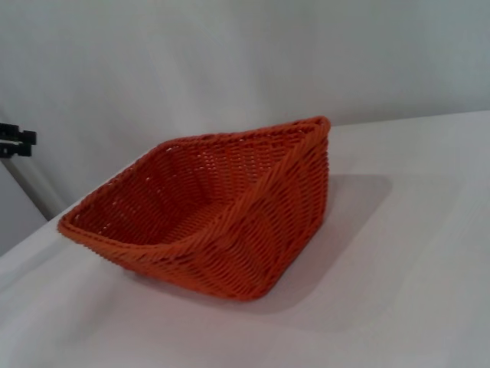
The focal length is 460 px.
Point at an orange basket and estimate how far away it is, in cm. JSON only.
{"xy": [211, 191], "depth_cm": 59.0}
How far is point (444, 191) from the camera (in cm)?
41.3
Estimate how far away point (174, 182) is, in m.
0.611
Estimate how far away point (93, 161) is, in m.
1.289
